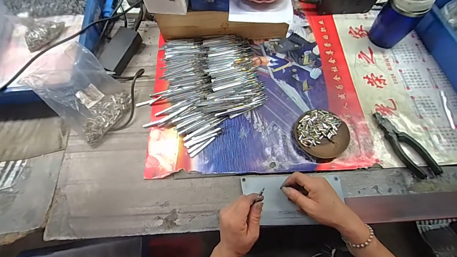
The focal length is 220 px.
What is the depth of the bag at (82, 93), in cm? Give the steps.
Edge pixels: (43, 57), (117, 124)
Real span across the view ≈ 22.1 cm
Span in the image = √((117 - 43)² + (124 - 57)²) = 100 px
Distance from the camera = focal length × real span / span in the image = 220 × 22.1 / 100 = 48.6 cm
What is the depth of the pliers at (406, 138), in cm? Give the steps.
Edge pixels: (379, 113), (435, 174)
Real span across the view ≈ 18.0 cm
Span in the image = √((435 - 379)² + (174 - 113)²) = 83 px
Distance from the camera = focal length × real span / span in the image = 220 × 18.0 / 83 = 47.7 cm
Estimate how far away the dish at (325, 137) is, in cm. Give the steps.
Edge pixels: (293, 134), (350, 134)
Real span across the view ≈ 12.8 cm
Span in the image = 350 - 293 = 57 px
Distance from the camera = focal length × real span / span in the image = 220 × 12.8 / 57 = 49.4 cm
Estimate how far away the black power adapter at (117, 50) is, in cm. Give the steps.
Edge pixels: (134, 30), (106, 70)
Real span across the view ≈ 12.9 cm
Span in the image = √((134 - 106)² + (70 - 30)²) = 49 px
Distance from the camera = focal length × real span / span in the image = 220 × 12.9 / 49 = 57.9 cm
